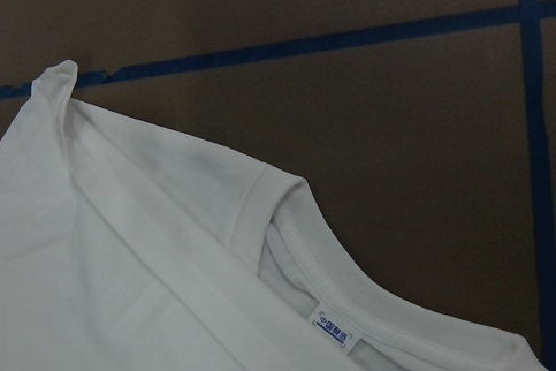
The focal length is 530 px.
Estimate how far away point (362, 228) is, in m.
0.32
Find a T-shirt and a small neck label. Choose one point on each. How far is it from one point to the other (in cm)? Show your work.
T-shirt: pixel (139, 319), depth ≈ 34.4 cm
Small neck label: pixel (332, 325), depth ≈ 31.1 cm
Difference across the image ≈ 11.8 cm
Depth difference = 34.4 − 31.1 = 3.3 cm
Total distance = √(difference across the image² + depth difference²) = √(11.8² + 3.3²) = 12.3 cm
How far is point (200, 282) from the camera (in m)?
0.33
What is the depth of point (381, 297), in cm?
30.4
